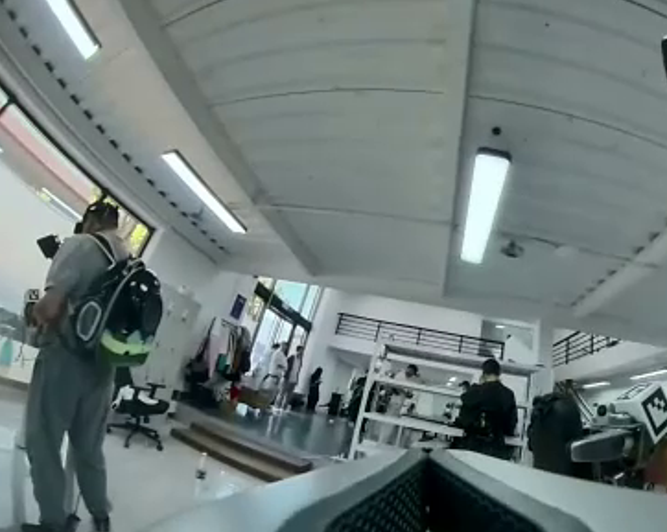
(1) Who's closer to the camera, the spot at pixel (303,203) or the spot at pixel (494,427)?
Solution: The spot at pixel (494,427) is closer to the camera.
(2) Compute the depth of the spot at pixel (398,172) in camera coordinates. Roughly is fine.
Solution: I'd say 2.2 m.
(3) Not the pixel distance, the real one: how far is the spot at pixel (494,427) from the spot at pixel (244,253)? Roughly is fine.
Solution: They're about 4.5 m apart.
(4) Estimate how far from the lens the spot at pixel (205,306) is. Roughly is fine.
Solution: Depth: 4.9 m.
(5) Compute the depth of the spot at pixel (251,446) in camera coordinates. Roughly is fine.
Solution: About 3.2 m.
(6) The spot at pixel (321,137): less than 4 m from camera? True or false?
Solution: True.
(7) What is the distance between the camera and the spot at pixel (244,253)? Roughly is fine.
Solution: 4.9 m.
